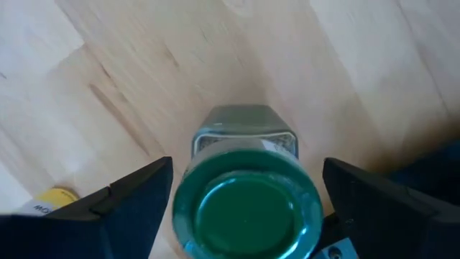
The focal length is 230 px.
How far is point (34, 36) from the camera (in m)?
0.165
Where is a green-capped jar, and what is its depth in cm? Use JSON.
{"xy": [246, 205], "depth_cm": 6.8}
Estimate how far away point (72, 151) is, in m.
0.185
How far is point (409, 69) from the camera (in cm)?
15.8
